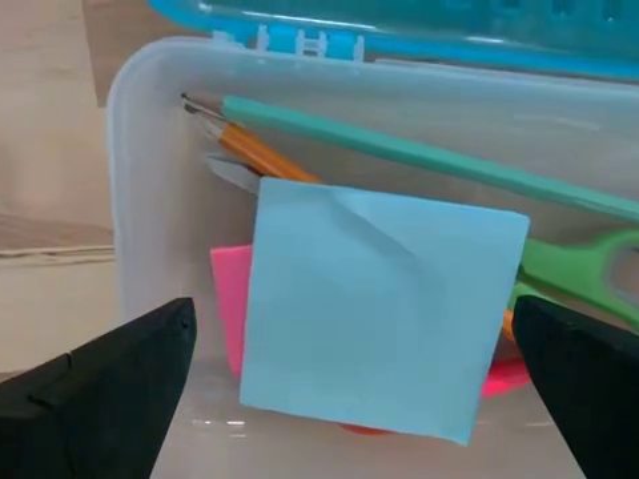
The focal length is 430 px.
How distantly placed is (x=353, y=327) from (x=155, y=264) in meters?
0.069

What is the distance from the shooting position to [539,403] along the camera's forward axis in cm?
17.0

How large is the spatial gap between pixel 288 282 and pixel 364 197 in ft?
0.108

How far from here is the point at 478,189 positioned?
14.8cm

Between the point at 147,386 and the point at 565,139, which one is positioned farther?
the point at 565,139

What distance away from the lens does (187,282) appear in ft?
0.480

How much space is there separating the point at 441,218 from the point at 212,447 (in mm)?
120

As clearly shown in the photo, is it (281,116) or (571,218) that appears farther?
(571,218)

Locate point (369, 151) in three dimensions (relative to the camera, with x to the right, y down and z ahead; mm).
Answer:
(16, -27, 135)

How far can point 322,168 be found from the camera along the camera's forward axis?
0.142 m

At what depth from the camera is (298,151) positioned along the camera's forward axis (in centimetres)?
13.9

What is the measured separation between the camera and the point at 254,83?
12.8cm

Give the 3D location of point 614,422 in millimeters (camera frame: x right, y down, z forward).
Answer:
(52, 32, 75)

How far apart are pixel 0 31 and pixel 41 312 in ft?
0.286

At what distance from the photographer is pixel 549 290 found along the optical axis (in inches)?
5.79

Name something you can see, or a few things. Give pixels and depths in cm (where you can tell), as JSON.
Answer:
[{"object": "square blue notepad", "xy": [378, 306], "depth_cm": 12.8}, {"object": "clear plastic case", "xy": [139, 200]}]

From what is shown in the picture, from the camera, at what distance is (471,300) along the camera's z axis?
5.02 inches
